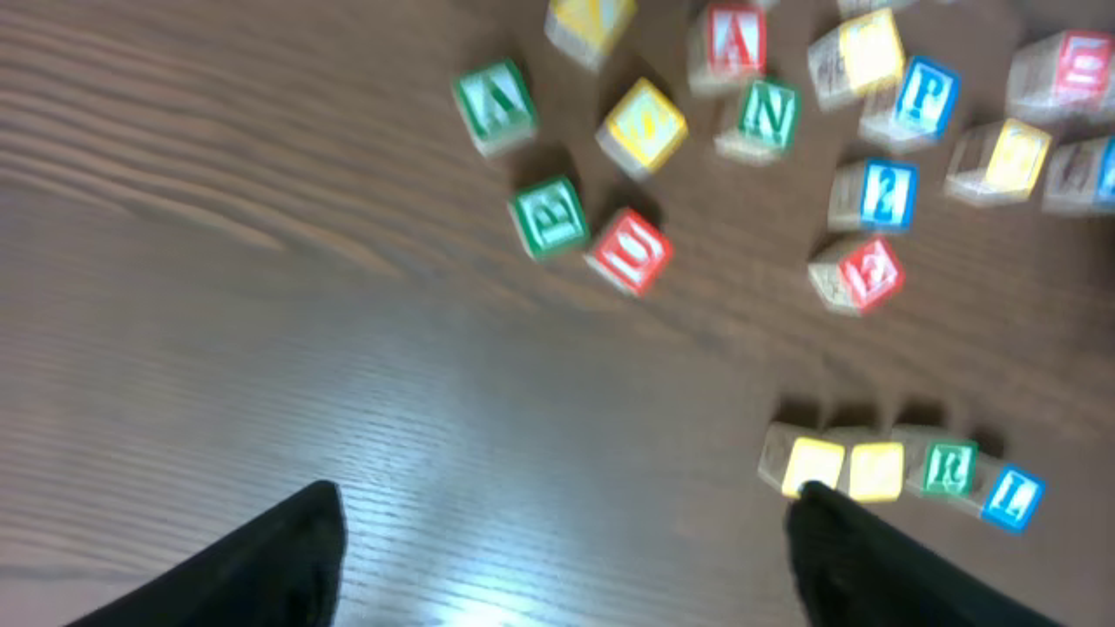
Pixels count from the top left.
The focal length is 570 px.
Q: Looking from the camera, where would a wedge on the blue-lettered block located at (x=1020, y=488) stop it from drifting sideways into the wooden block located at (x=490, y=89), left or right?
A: left
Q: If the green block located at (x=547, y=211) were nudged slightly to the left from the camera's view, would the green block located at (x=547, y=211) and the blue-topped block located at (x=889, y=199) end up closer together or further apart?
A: further apart
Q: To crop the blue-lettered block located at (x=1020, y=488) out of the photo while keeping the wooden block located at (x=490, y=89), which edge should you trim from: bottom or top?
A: bottom
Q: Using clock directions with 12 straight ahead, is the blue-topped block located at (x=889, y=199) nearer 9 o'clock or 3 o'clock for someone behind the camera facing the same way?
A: 3 o'clock
